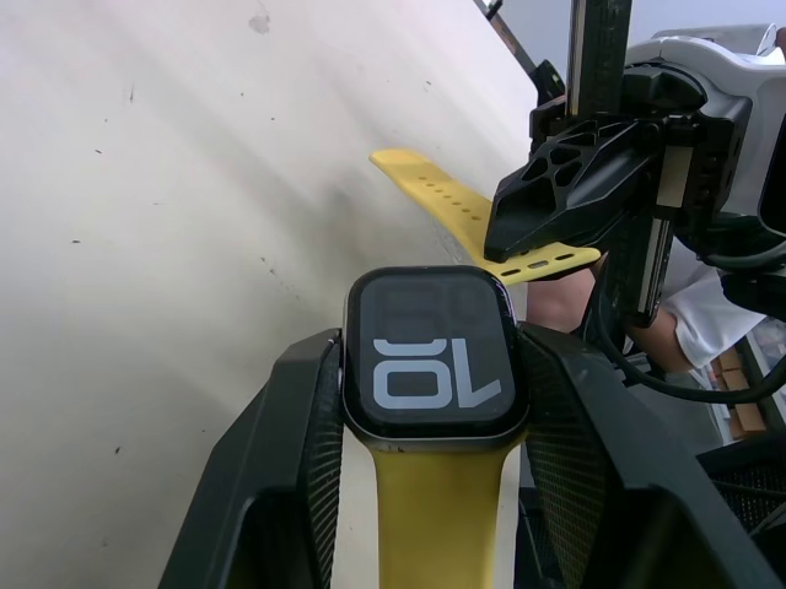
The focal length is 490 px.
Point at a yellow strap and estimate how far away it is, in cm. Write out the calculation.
Position in the image: (437, 502)
Edges: (379, 521), (496, 517)
Apparent size = √((496 − 379)² + (521 − 517)²) = 117 px
Actual size ≈ 2.2 cm
Distance from the camera = focal length × actual size ÷ apparent size = 490 × 2.2 ÷ 117 = 9.2 cm
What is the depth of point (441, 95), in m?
0.317
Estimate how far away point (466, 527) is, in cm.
8.9
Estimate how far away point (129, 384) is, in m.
0.113
